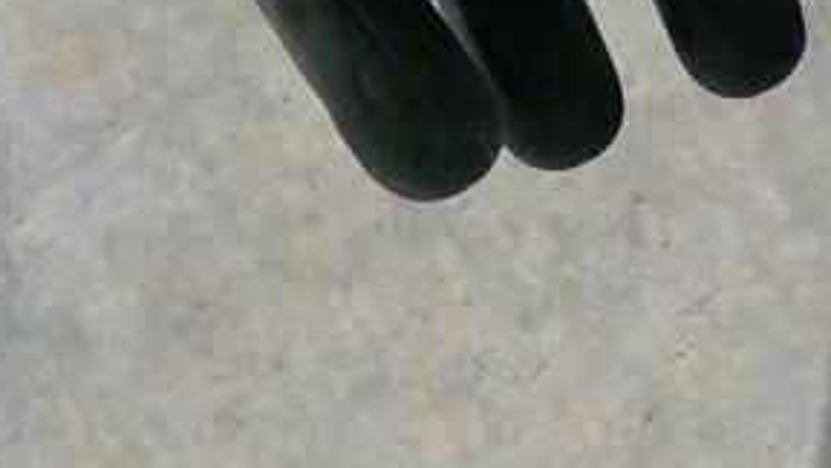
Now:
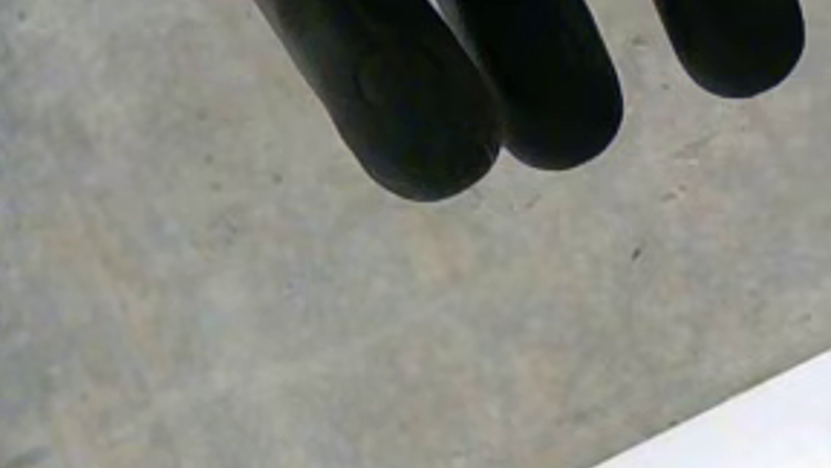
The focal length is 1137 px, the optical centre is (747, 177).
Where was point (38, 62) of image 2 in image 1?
[37, 266]
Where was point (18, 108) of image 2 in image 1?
[17, 314]
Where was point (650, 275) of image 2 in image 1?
[664, 438]
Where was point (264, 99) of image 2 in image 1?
[264, 287]
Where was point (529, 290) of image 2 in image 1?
[541, 462]
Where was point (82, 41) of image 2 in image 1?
[80, 242]
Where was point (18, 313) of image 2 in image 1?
out of view
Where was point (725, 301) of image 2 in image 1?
[743, 459]
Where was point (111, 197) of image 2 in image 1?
[112, 398]
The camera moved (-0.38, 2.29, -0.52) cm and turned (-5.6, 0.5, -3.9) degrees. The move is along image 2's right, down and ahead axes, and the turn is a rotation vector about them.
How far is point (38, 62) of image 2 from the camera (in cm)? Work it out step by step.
Match in image 1: (37, 266)
Lens distortion: small
Without the rotation = (37, 266) rotated by (5.6, -0.5, 3.9) degrees = (23, 106)
Shift in y = 106 - 62 = 44 px
Pixels from centre = 106 - 177 = -71 px
Depth = (focal length * move down - pixels from centre * move ahead) / shift = (1137 * 2.29 - (-71) * (-0.52)) / 44 = (2603.73 - 36.92) / 44 = 2566.81 / 44 = 58.3 cm
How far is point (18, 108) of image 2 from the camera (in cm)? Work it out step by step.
Match in image 1: (17, 314)
Lens distortion: small
Without the rotation = (17, 314) rotated by (5.6, -0.5, 3.9) degrees = (3, 153)
Shift in y = 153 - 108 = 45 px
Pixels from centre = 153 - 177 = -24 px
Depth = (focal length * move down - pixels from centre * move ahead) / shift = (1137 * 2.29 - (-24) * (-0.52)) / 45 = (2603.73 - 12.48) / 45 = 2591.25 / 45 = 57.6 cm
